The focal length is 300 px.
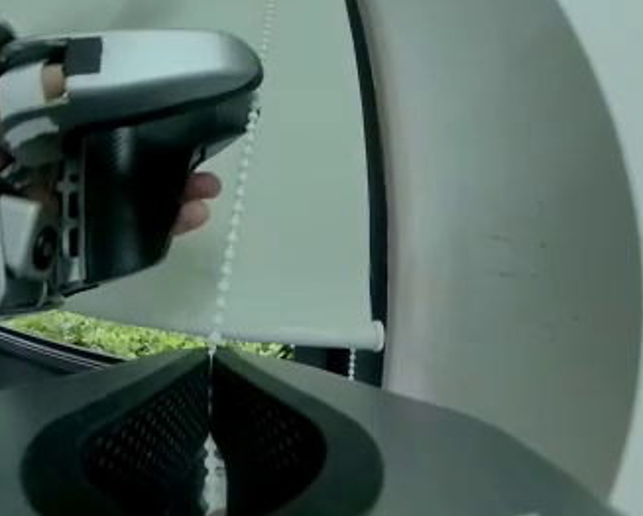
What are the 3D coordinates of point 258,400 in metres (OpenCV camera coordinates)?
(-0.016, 0.042, 0.083)

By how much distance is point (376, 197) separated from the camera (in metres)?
0.310

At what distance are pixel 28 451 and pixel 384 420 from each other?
0.075m

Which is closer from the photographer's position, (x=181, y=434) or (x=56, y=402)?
(x=56, y=402)

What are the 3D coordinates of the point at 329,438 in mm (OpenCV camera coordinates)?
(4, 39, 64)

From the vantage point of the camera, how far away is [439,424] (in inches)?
2.74

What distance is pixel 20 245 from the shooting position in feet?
0.219

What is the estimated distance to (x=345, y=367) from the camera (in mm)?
298

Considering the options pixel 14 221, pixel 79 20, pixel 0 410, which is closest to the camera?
pixel 0 410

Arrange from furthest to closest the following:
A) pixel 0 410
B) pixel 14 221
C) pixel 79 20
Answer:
pixel 79 20 → pixel 14 221 → pixel 0 410

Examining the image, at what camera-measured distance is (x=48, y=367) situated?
0.844 feet

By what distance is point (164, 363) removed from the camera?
0.279 feet

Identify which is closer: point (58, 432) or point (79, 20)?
point (58, 432)

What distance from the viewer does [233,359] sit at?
97 mm

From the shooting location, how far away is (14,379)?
24.4 centimetres

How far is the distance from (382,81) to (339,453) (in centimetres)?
36.8

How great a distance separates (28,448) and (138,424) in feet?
0.093

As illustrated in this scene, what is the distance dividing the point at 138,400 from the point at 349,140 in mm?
303

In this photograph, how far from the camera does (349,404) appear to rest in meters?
0.077

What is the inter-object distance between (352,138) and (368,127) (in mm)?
28

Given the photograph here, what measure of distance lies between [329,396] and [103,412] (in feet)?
0.186

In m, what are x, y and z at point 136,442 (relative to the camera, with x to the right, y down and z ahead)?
(-0.042, 0.049, 0.060)

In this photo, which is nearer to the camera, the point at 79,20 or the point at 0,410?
the point at 0,410
